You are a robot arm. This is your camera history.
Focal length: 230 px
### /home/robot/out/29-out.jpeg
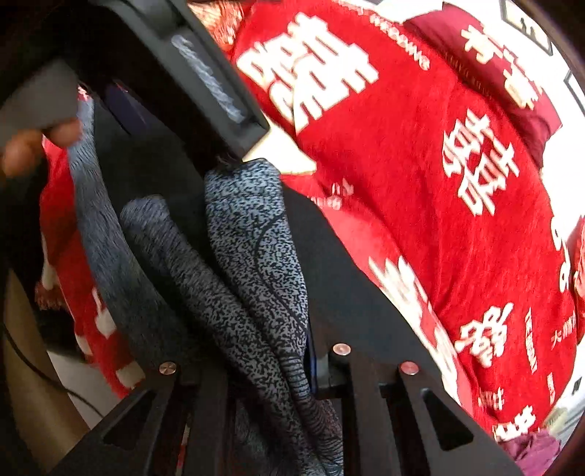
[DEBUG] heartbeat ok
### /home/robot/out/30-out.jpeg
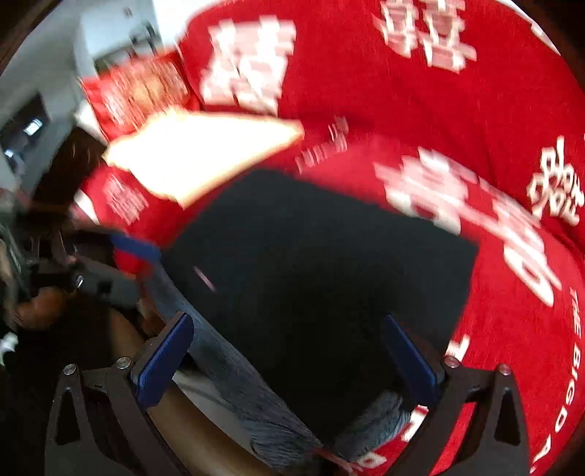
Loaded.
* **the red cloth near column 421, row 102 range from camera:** 13 inches.
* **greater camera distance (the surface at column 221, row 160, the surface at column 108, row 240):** The surface at column 221, row 160.
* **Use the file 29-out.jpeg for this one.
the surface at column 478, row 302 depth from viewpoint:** 16 inches.
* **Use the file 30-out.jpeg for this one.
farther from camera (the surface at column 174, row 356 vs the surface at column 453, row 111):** The surface at column 453, row 111.
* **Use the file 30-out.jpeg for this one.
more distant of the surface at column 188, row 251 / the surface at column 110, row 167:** The surface at column 110, row 167.
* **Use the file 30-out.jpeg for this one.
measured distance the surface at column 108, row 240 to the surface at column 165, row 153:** 15 inches.
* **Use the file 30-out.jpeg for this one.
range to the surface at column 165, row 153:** 18 inches.
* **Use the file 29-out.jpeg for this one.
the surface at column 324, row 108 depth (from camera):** 19 inches.
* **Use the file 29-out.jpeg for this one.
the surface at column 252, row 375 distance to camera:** 3 inches.
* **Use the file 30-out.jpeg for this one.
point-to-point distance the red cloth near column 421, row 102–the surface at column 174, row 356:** 21 inches.
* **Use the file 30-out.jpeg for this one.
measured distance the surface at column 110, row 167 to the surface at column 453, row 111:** 36 inches.
